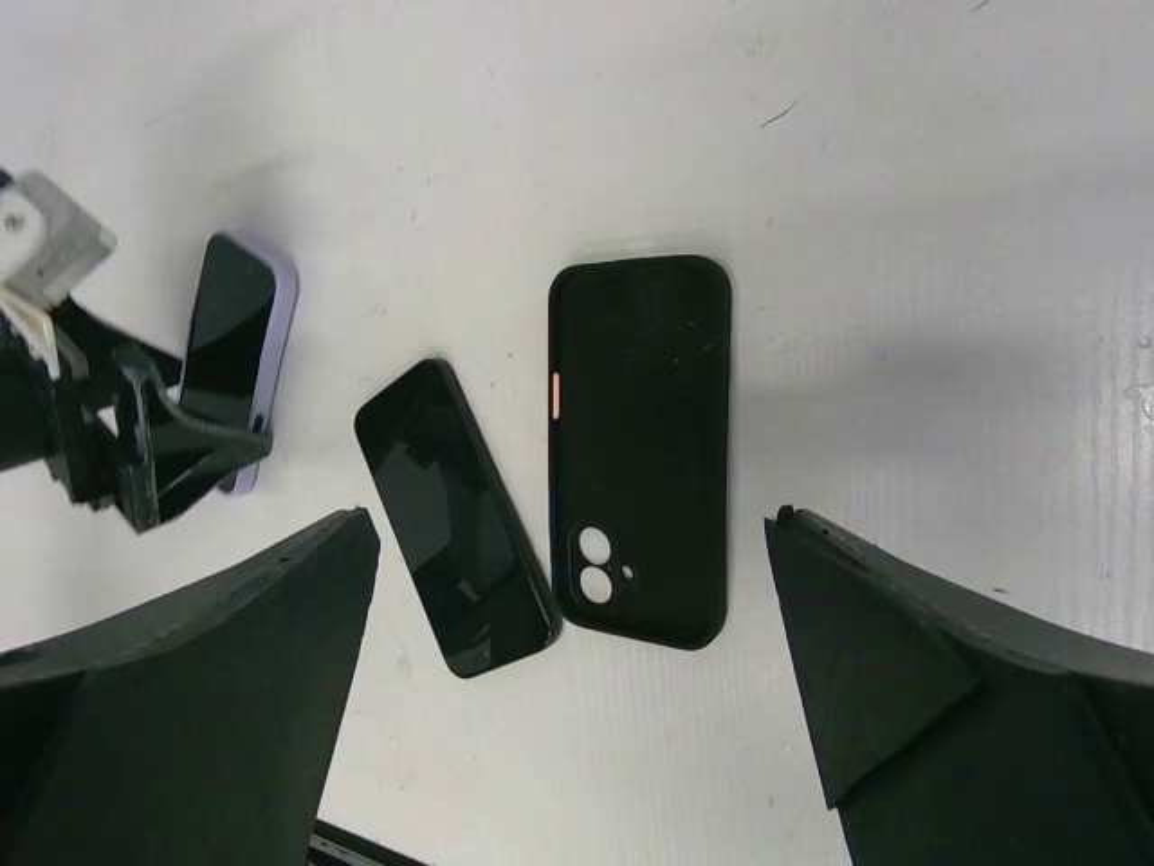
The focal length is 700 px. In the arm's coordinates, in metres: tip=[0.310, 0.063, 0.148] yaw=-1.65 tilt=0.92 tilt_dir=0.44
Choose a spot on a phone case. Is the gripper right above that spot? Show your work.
Phone case: pixel (639, 325)
Where the gripper would land: (766, 453)
Error right in the picture ~ -0.051 m
Error up in the picture ~ 0.047 m
Picture right, in the arm's axes = (cos(yaw), sin(yaw)) = (cos(-1.65), sin(-1.65)) = (-0.079, -0.997)
Picture up, in the arm's axes = (-sin(yaw), cos(yaw)) = (0.997, -0.079)
Move = error right * picture right + error up * picture up = -0.051 * (-0.079, -0.997) + 0.047 * (0.997, -0.079) = (0.051, 0.047) m
Goal = tip + move = (0.310, 0.063) + (0.051, 0.047) = (0.361, 0.110) m
Distance to move = sqrt(0.051**2 + 0.047**2) = 0.069 m
Lined up (within 0.02 m)? 0.069 >= 0.02, so no
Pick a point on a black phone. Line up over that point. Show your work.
Black phone: pixel (462, 540)
Where the gripper would land: (766, 453)
Error right in the picture ~ -0.141 m
Error up in the picture ~ -0.051 m
Picture right, in the arm's axes = (cos(yaw), sin(yaw)) = (cos(-1.65), sin(-1.65)) = (-0.079, -0.997)
Picture up, in the arm's axes = (-sin(yaw), cos(yaw)) = (0.997, -0.079)
Move = error right * picture right + error up * picture up = -0.141 * (-0.079, -0.997) + (-0.051) * (0.997, -0.079) = (-0.040, 0.145) m
Goal = tip + move = (0.310, 0.063) + (-0.040, 0.145) = (0.270, 0.208) m
Distance to move = sqrt((-0.040)**2 + 0.145**2) = 0.150 m
Lined up already (within 0.02 m)? 0.150 >= 0.02, so no
